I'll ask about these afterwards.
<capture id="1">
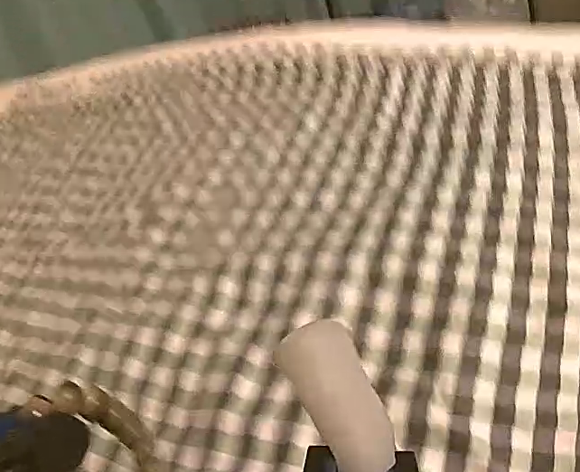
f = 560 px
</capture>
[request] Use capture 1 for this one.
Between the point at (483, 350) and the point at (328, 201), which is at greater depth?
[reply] the point at (328, 201)
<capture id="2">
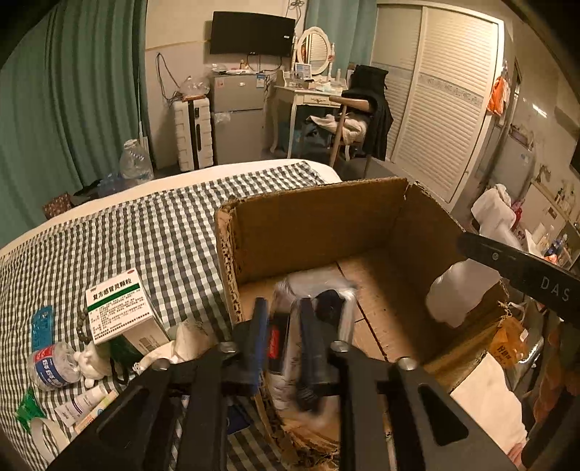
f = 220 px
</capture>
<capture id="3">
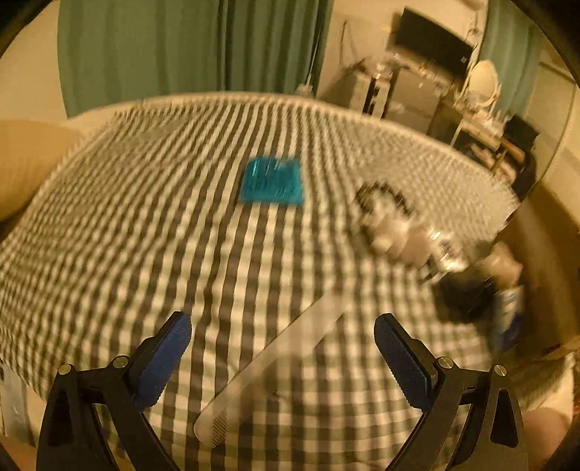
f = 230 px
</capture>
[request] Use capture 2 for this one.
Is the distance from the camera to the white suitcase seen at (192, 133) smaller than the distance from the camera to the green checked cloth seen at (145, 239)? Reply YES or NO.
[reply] NO
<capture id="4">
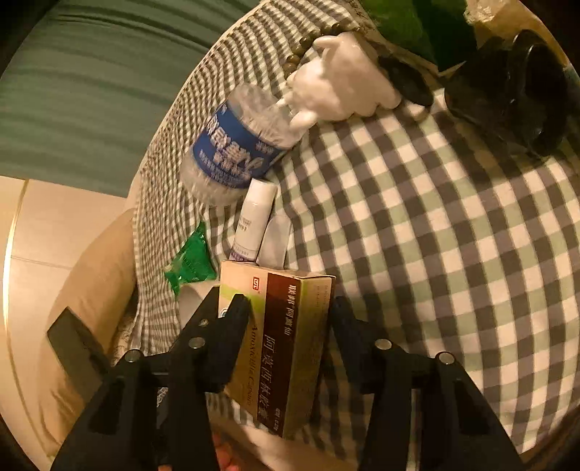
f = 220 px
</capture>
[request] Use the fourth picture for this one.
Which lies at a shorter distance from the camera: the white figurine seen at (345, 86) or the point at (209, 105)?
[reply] the white figurine seen at (345, 86)
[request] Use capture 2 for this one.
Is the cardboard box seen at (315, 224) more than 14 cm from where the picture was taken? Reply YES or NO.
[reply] YES
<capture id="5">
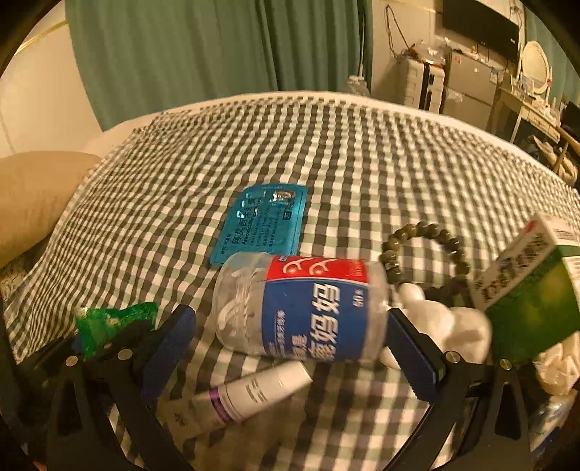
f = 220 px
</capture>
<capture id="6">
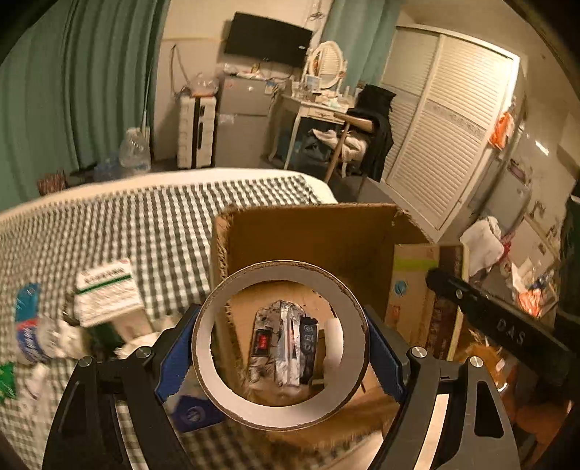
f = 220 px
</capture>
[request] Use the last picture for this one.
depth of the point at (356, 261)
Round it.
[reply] ~38 cm
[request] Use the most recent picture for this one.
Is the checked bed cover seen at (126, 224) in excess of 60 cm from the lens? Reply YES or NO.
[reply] NO
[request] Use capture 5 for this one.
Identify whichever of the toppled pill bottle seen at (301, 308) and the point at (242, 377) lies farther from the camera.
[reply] the point at (242, 377)
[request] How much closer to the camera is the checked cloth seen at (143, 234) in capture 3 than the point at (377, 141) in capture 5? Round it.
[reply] 5 cm
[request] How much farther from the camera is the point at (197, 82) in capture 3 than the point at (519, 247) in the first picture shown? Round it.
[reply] 116 cm
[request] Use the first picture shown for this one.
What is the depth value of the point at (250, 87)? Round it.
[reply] ~48 cm
